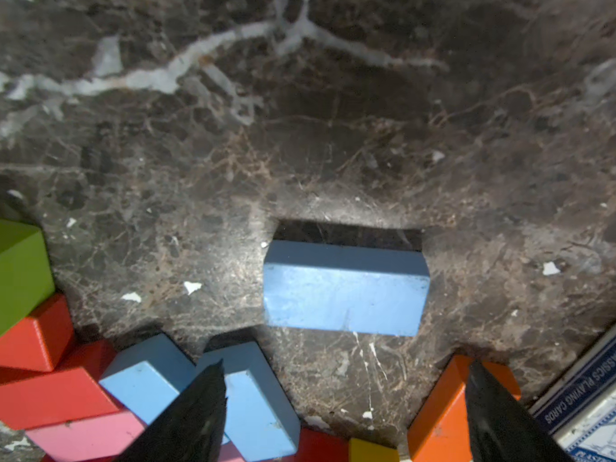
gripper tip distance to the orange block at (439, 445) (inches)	4
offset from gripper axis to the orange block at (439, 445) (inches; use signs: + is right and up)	[2, -3]
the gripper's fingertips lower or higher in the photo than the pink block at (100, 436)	higher
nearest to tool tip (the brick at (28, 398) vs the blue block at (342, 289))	blue block
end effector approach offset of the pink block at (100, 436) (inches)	1
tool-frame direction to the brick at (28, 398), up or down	down
